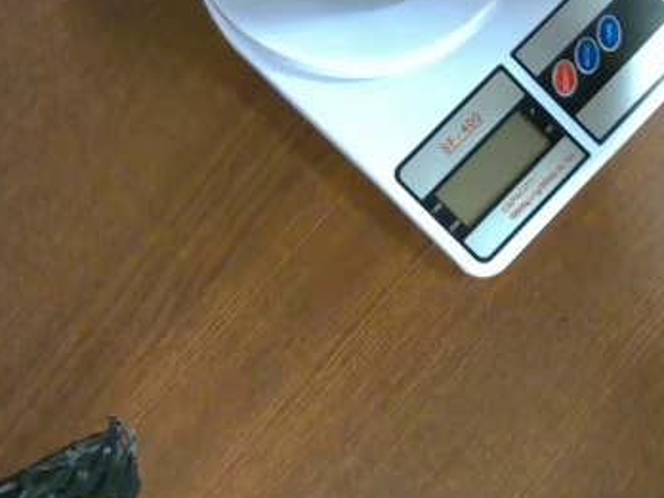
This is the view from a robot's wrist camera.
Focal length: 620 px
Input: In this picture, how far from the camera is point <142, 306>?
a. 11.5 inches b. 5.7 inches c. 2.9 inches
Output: a
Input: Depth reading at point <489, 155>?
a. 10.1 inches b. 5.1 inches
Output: a
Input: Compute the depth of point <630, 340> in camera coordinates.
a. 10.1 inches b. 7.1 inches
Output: a
